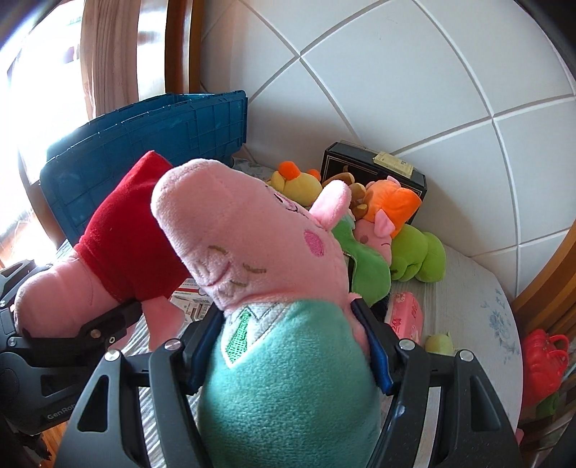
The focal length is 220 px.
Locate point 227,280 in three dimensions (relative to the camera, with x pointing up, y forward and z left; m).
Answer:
(-0.014, 0.083, 0.023)

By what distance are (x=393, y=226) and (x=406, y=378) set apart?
37.4 cm

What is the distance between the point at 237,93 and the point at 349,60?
1.115 ft

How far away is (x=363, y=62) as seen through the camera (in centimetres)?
43.8

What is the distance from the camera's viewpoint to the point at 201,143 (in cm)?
49.2

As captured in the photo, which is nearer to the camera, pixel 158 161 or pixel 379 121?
pixel 158 161

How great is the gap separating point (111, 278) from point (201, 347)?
0.279ft

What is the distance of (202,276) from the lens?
8.5cm

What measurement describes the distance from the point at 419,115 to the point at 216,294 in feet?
2.16

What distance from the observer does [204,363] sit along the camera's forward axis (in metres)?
0.07

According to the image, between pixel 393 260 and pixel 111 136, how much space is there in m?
0.62

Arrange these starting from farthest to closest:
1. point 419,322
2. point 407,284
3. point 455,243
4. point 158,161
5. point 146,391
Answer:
point 455,243, point 407,284, point 419,322, point 146,391, point 158,161

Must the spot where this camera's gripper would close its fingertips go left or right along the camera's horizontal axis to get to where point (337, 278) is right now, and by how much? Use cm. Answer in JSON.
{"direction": "right", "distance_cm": 2.3}

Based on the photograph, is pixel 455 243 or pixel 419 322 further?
pixel 455 243

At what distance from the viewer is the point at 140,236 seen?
0.12m

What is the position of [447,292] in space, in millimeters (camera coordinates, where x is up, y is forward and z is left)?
(-127, 460, -421)

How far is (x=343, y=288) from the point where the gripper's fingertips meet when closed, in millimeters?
39

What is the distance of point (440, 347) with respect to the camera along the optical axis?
30.9 centimetres

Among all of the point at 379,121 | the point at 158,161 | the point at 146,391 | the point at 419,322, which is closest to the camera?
the point at 158,161

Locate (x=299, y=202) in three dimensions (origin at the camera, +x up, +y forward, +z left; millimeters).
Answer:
(81, 428, -23)

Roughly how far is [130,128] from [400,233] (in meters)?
0.60

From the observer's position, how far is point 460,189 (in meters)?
0.50

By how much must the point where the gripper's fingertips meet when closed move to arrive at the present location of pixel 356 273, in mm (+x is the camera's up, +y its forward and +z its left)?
(-12, 219, -111)

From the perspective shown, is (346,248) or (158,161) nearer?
(158,161)

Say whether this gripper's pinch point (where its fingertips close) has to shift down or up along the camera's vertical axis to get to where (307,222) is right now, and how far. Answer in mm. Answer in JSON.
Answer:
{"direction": "up", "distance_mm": 47}

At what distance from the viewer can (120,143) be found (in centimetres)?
30.0

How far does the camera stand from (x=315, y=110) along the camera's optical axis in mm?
613
